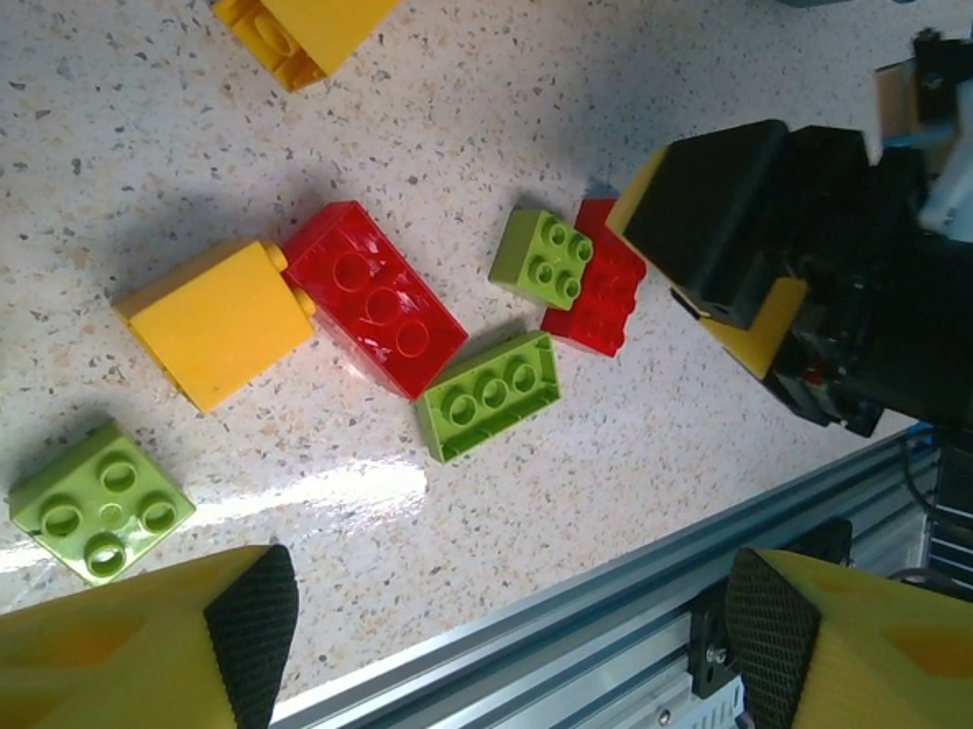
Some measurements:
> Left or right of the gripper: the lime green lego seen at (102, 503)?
Easy: left.
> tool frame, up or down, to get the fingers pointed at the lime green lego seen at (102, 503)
The gripper should go down.
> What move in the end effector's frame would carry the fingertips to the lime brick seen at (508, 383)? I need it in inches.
The hand-frame displacement from the fingertips to the lime brick seen at (508, 383) is 0.1 in to the left, 2.4 in down and 6.3 in forward.
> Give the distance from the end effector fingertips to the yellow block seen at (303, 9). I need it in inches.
The gap is 6.2 in.
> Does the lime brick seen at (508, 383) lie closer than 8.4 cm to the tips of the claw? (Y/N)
N
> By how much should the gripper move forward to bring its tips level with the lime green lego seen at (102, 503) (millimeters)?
About 62 mm.
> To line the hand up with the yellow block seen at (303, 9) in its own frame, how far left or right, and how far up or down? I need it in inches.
It's 2.3 in to the left and 3.0 in up.
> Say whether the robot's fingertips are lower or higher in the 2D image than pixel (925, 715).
In the 2D image, the robot's fingertips appear higher than pixel (925, 715).
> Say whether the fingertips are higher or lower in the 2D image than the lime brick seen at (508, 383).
The fingertips are lower in the 2D image.
